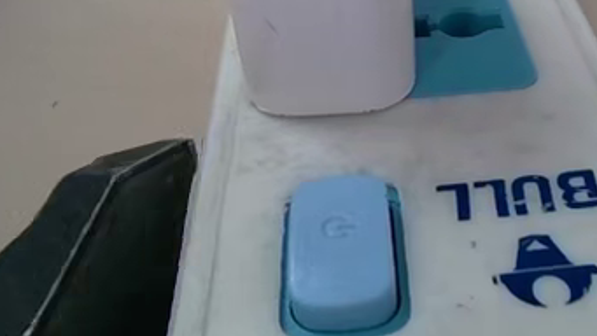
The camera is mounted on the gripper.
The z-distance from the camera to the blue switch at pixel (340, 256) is 3 in.
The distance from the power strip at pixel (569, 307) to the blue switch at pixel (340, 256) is 1 in.
